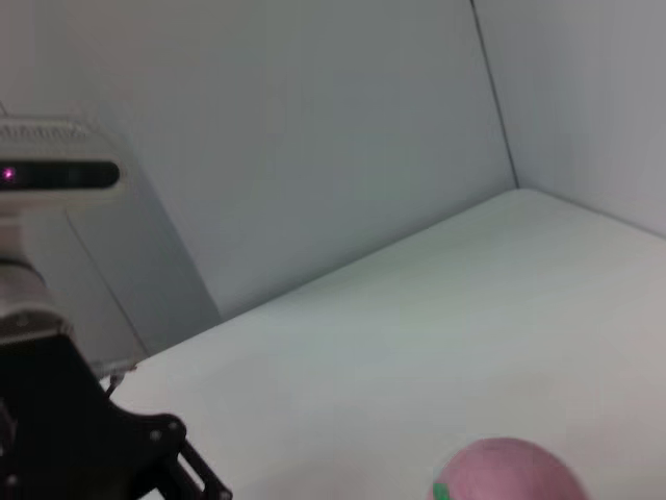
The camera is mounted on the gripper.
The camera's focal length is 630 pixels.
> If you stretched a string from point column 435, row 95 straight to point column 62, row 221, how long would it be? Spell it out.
Twenty inches
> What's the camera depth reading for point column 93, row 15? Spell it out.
Twenty-five inches
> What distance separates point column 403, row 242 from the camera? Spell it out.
Twenty-nine inches
